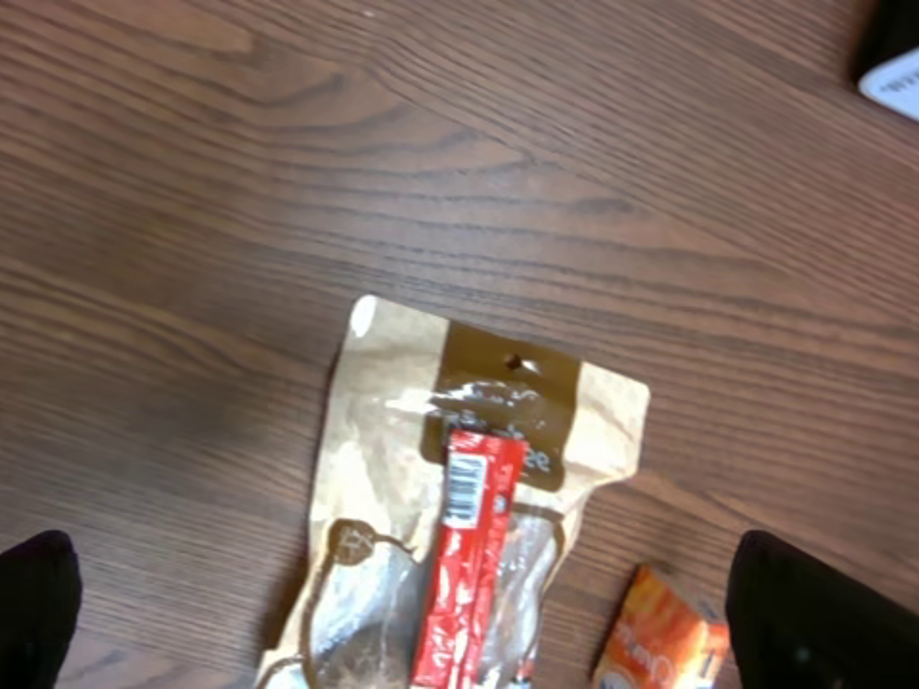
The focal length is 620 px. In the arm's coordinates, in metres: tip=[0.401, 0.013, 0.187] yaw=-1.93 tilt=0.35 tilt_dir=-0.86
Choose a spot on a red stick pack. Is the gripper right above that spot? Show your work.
Red stick pack: at (487, 456)
Where the gripper would land: (317, 356)
Offset right in the picture ≈ 0.069 m
Offset up in the picture ≈ -0.038 m
Picture right, in the arm's axes = (cos(yaw), sin(yaw)) = (cos(-1.93), sin(-1.93)) = (-0.352, -0.936)
Picture up, in the arm's axes = (-sin(yaw), cos(yaw)) = (0.936, -0.352)
Move = offset right * picture right + offset up * picture up = 0.069 * (-0.352, -0.936) + (-0.038) * (0.936, -0.352) = (-0.060, -0.051) m
Target = tip + move = (0.401, 0.013) + (-0.060, -0.051) = (0.341, -0.038) m
Distance to move = sqrt((-0.060)^2 + (-0.051)^2) = 0.079 m
Lined up (within 0.02 m)? 0.079 >= 0.02, so no
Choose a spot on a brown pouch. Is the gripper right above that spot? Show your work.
Brown pouch: at (435, 376)
Where the gripper would land: (317, 356)
Offset right in the picture ≈ 0.052 m
Offset up in the picture ≈ -0.006 m
Picture right, in the arm's axes = (cos(yaw), sin(yaw)) = (cos(-1.93), sin(-1.93)) = (-0.352, -0.936)
Picture up, in the arm's axes = (-sin(yaw), cos(yaw)) = (0.936, -0.352)
Move = offset right * picture right + offset up * picture up = 0.052 * (-0.352, -0.936) + (-0.006) * (0.936, -0.352) = (-0.024, -0.047) m
Target = tip + move = (0.401, 0.013) + (-0.024, -0.047) = (0.377, -0.034) m
Distance to move = sqrt((-0.024)^2 + (-0.047)^2) = 0.053 m
Lined up (within 0.02 m)? 0.053 >= 0.02, so no
